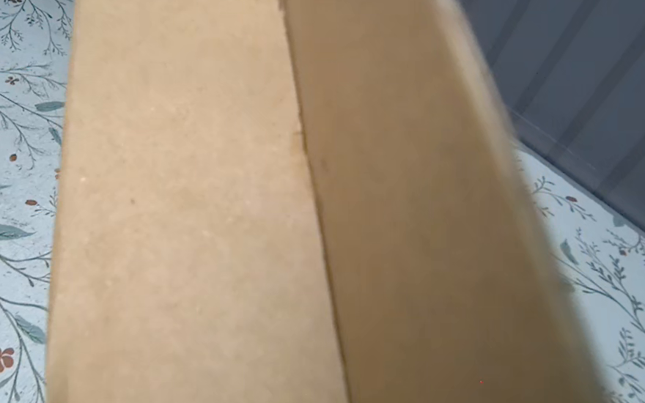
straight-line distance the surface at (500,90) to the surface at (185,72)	59 centimetres
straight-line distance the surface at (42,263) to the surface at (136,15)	27 centimetres
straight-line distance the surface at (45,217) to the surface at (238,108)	30 centimetres
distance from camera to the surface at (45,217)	32 centimetres
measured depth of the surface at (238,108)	9 centimetres
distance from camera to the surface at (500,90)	63 centimetres
